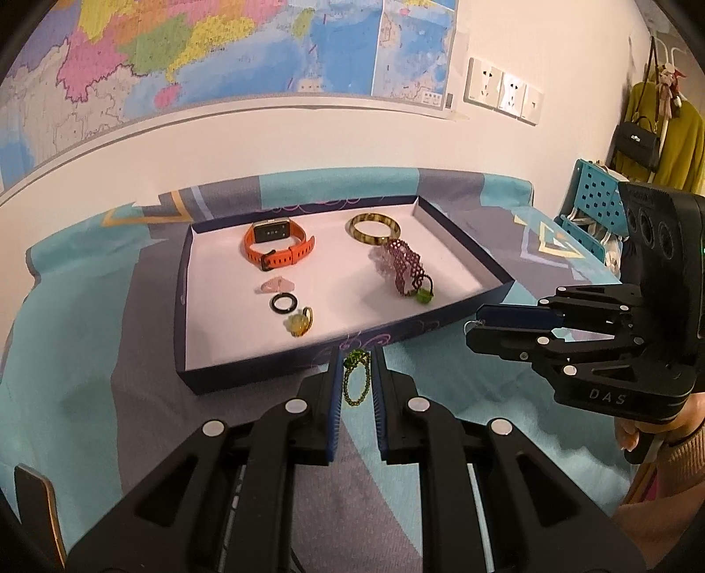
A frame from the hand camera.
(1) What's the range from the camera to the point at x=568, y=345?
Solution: Roughly 105 mm
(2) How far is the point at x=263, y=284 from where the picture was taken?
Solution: Roughly 230 mm
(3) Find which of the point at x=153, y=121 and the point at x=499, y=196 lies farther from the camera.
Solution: The point at x=499, y=196
